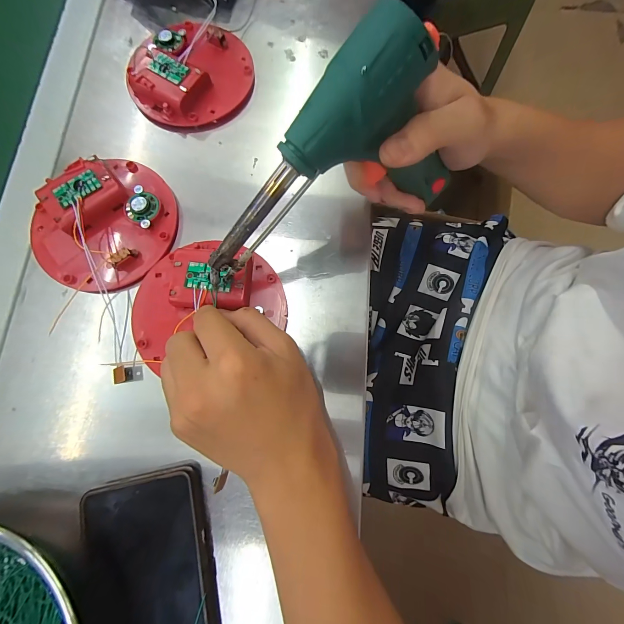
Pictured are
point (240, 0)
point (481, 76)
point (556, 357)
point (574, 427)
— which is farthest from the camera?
point (481, 76)

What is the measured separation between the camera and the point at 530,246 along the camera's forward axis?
0.388m

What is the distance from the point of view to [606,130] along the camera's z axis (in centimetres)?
26.7

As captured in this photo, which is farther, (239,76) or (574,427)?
(239,76)

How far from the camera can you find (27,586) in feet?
0.647

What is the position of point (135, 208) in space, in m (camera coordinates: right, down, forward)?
(-0.151, -0.088, 0.250)

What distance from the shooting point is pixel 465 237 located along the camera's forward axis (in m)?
0.384

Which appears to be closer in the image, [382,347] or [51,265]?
[51,265]

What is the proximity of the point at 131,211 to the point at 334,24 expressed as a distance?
0.890ft

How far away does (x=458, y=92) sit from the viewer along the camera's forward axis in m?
0.184

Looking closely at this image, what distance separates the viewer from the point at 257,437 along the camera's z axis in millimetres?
166

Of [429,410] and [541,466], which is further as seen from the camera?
[429,410]

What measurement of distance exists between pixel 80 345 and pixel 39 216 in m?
0.124

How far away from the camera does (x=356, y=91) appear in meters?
0.146

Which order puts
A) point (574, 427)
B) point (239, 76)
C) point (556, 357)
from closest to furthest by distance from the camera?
point (574, 427) → point (556, 357) → point (239, 76)

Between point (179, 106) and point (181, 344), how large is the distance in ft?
0.763

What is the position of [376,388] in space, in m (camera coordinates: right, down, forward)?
(0.080, 0.095, 0.363)

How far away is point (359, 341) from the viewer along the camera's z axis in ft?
1.665

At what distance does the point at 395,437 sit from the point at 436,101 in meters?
0.324

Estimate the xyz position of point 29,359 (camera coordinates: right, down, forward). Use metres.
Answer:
(-0.230, 0.039, 0.238)

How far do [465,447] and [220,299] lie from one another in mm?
303

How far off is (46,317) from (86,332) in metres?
0.039

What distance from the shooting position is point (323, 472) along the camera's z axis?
0.592 feet
